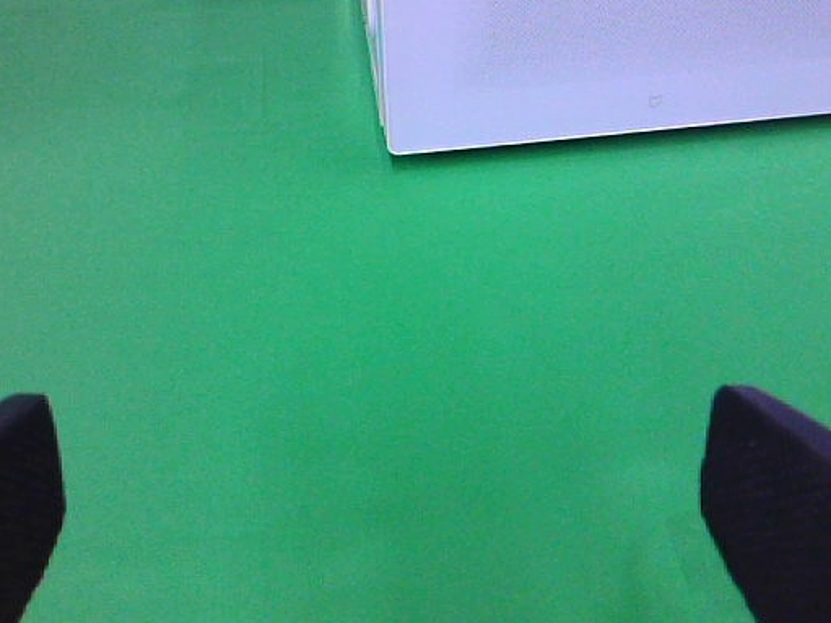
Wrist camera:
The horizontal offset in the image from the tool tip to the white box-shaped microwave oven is 0.094 metres right.
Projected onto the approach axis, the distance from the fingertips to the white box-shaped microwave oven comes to 0.386 metres.
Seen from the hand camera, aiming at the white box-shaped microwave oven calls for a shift up.
